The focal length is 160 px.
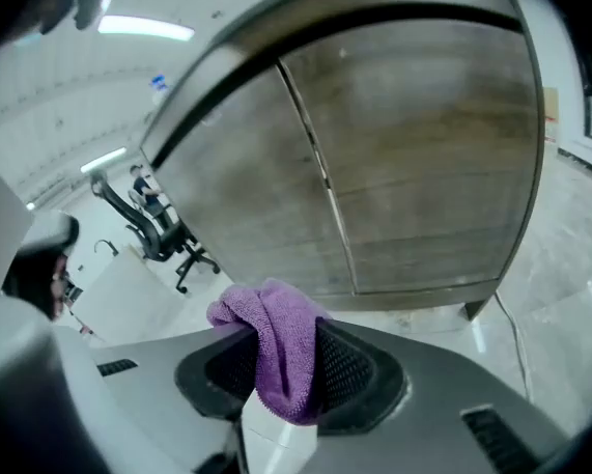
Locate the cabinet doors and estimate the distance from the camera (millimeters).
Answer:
[424, 163], 164 millimeters

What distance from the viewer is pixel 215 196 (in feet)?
0.957

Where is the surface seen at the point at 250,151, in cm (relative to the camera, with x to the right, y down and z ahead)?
(-7.0, -13.2, 22.1)

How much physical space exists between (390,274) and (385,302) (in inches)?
4.59

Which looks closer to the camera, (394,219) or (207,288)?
(394,219)

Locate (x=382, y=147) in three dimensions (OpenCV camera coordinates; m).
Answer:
(0.110, -0.115, 0.173)

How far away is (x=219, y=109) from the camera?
0.186 metres

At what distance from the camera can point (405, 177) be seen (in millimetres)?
184

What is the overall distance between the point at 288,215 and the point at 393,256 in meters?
0.211

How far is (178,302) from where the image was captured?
101.0cm

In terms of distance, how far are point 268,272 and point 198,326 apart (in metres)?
0.765

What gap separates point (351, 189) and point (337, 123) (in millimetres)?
92

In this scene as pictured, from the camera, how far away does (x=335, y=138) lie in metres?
0.183

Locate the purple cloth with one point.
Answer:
[270,312]

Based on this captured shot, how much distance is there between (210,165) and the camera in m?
0.250

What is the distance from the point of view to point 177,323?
2.740ft

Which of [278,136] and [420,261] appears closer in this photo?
[278,136]

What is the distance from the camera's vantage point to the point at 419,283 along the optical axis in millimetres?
289

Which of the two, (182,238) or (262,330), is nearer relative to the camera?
(262,330)
